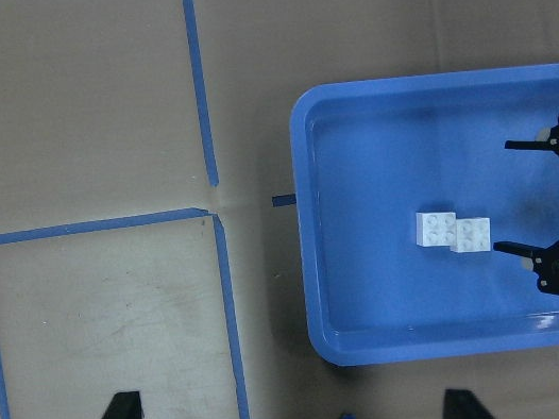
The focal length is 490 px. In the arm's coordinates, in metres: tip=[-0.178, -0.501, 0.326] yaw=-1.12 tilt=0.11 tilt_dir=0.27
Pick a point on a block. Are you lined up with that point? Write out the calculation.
Block: at (437, 230)
Going straight down, the gripper lands at: (265, 274)
Error right in the picture ≈ 0.165 m
Error up in the picture ≈ 0.042 m
Picture right, in the arm's axes = (cos(yaw), sin(yaw)) = (cos(-1.12), sin(-1.12)) = (0.436, -0.900)
Picture up, in the arm's axes = (-sin(yaw), cos(yaw)) = (0.900, 0.436)
Move = error right × picture right + error up × picture up = 0.165 × (0.436, -0.900) + 0.042 × (0.900, 0.436) = (0.110, -0.130) m
Target = tip + move = (-0.178, -0.501) + (0.110, -0.130) = (-0.068, -0.631) m
Distance to move = √(0.110² + (-0.130)²) = 0.170 m
Lined up (within 0.02 m)? 0.170 ≥ 0.02, so no
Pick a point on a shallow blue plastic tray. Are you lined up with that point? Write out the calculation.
Shallow blue plastic tray: at (387, 150)
Going straight down, the gripper lands at: (265, 274)
Error right in the picture ≈ 0.123 m
Error up in the picture ≈ 0.121 m
Picture right, in the arm's axes = (cos(yaw), sin(yaw)) = (cos(-1.12), sin(-1.12)) = (0.436, -0.900)
Picture up, in the arm's axes = (-sin(yaw), cos(yaw)) = (0.900, 0.436)
Move = error right × picture right + error up × picture up = 0.123 × (0.436, -0.900) + 0.121 × (0.900, 0.436) = (0.163, -0.058) m
Target = tip + move = (-0.178, -0.501) + (0.163, -0.058) = (-0.015, -0.559) m
Distance to move = √(0.163² + (-0.058)²) = 0.173 m
Lined up (within 0.02 m)? 0.173 ≥ 0.02, so no
